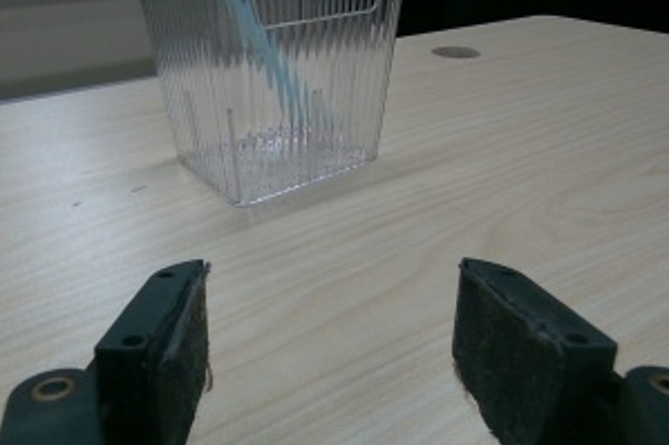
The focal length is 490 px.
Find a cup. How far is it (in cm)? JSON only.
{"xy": [274, 86], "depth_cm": 22.3}
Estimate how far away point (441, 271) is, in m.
0.207
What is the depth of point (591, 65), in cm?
45.8
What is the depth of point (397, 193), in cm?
26.2
